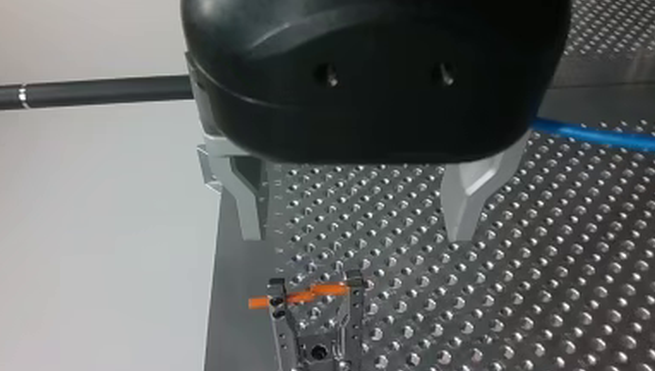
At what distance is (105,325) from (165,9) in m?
1.507

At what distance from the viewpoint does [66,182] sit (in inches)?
19.97

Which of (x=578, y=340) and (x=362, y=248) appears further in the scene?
(x=362, y=248)

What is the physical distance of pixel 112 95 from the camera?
0.631 m

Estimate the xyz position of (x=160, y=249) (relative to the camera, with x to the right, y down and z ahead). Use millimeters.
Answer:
(-138, 53, 428)

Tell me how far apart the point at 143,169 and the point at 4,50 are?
1.546 m

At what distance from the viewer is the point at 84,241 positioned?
44.2cm

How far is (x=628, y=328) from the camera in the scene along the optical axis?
0.343 metres

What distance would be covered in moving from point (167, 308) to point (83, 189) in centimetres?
18.8

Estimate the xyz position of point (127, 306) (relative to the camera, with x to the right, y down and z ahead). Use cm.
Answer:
(-14.8, 9.0, 38.2)

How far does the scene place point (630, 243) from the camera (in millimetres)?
398

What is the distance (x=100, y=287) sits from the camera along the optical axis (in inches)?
15.66

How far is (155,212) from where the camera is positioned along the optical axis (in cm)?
46.7

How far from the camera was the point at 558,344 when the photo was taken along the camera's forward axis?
33.6 cm

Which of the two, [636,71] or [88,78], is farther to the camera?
[88,78]

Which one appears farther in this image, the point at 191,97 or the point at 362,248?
the point at 191,97

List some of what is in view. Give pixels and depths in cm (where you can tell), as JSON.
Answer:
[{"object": "cable", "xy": [609, 138]}, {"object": "clip", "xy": [318, 318], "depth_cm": 35.3}]

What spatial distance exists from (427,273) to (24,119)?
0.493 m
